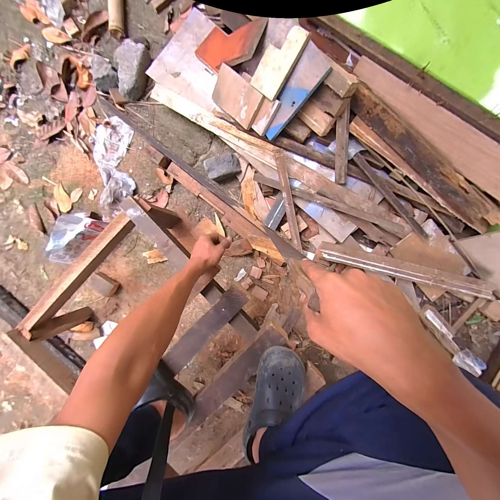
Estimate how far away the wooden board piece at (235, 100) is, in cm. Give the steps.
Endpoints: (217, 75), (258, 110)
Physical size ~ 17.7 cm
Size in the image = sqrt((258 - 217)**2 + (110 - 75)**2) = 54 px
Focal length ~ 220 px
Distance from the camera = focal length * physical size / size in the image = 220 * 17.7 / 54 = 72.1 cm
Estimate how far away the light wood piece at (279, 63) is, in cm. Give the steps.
Endpoints: (299, 26), (261, 94)
Physical size ~ 22.1 cm
Size in the image = sqrt((299 - 261)**2 + (94 - 26)**2) = 78 px
Distance from the camera = focal length * physical size / size in the image = 220 * 22.1 / 78 = 62.3 cm
